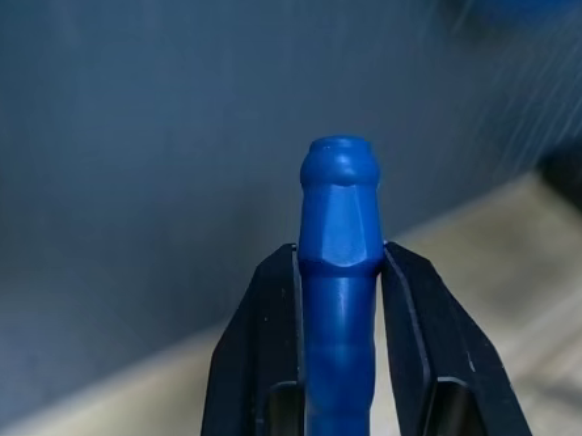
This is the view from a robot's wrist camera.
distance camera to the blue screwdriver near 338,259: 11.9 centimetres
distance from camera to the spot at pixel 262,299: 10.3 centimetres
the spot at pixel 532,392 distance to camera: 27.7 centimetres
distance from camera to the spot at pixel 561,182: 39.2 centimetres
